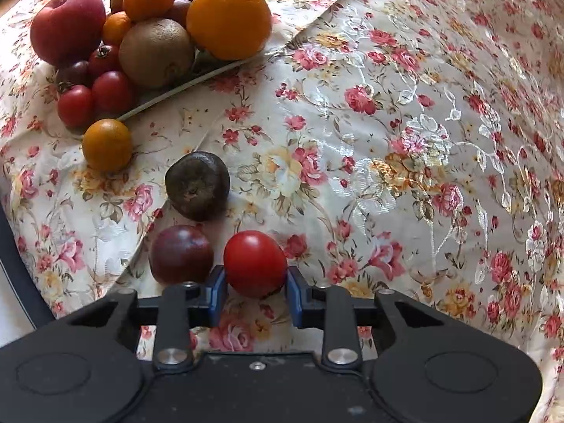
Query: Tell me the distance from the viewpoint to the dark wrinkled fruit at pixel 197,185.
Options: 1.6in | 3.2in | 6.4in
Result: 6.4in
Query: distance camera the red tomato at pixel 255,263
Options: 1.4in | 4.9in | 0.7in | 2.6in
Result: 4.9in
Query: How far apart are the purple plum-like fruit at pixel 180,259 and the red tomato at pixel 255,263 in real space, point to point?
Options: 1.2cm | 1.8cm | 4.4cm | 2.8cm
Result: 4.4cm
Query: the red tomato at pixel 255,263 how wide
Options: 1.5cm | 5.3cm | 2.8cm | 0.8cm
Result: 2.8cm
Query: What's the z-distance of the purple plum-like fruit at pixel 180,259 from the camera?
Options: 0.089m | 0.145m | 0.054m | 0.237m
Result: 0.145m
